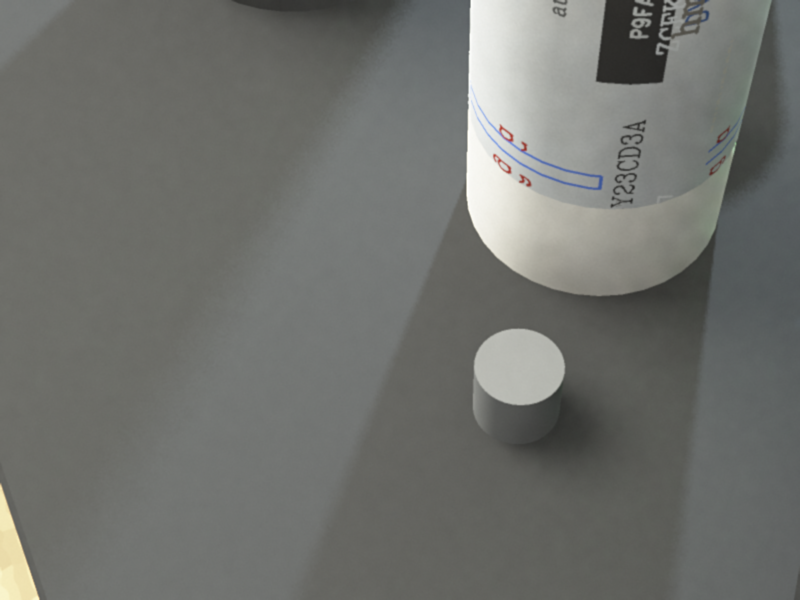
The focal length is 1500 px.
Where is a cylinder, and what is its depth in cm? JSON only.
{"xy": [517, 386], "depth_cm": 39.1}
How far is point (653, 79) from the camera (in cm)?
35.9
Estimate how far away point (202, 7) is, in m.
0.503
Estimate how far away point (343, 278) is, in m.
0.437
